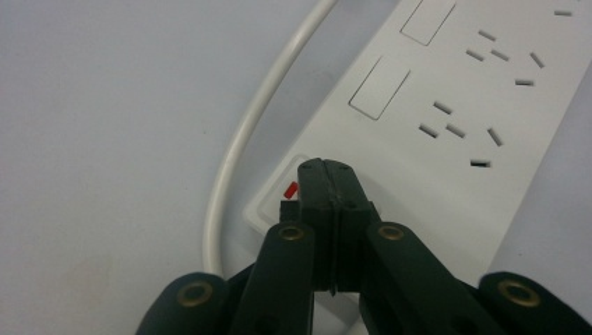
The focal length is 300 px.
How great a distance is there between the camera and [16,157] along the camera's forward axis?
150 millimetres

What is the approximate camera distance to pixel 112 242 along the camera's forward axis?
13.7 centimetres

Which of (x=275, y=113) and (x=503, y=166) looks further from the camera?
(x=275, y=113)

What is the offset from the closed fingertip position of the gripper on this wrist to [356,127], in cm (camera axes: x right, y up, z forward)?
(1.6, 2.3, 1.2)

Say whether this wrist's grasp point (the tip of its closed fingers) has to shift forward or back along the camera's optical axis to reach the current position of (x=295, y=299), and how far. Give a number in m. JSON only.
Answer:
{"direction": "back", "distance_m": 0.059}

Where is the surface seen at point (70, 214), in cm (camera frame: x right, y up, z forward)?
(-10.6, -2.2, 14.1)

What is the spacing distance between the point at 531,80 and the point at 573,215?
6.4 centimetres

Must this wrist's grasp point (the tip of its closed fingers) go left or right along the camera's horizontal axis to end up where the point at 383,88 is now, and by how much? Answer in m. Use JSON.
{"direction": "right", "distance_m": 0.028}

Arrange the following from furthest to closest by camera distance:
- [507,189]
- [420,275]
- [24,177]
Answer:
[24,177]
[507,189]
[420,275]

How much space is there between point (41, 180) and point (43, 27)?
3.67 inches

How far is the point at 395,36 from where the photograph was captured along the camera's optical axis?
0.447 ft

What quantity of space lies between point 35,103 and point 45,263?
8.4 centimetres

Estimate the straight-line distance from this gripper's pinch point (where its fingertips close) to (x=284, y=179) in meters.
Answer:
0.015

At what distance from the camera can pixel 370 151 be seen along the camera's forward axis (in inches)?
4.76

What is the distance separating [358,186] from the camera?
84 millimetres

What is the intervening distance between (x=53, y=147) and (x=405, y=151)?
168mm

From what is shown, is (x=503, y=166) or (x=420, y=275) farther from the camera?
(x=503, y=166)

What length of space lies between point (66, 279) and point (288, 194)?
4.29 inches

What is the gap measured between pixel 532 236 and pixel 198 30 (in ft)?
0.644

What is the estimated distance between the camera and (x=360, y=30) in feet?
0.551

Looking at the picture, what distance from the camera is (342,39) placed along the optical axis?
166 mm

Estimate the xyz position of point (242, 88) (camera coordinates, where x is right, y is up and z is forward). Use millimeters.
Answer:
(-28, 41, 159)

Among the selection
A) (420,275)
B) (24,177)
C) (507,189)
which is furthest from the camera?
(24,177)

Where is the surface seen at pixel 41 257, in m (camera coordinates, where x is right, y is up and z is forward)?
(-0.115, -0.041, 0.136)

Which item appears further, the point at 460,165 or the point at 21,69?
the point at 21,69

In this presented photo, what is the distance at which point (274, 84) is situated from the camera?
129mm

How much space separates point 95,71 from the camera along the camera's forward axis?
0.537 feet
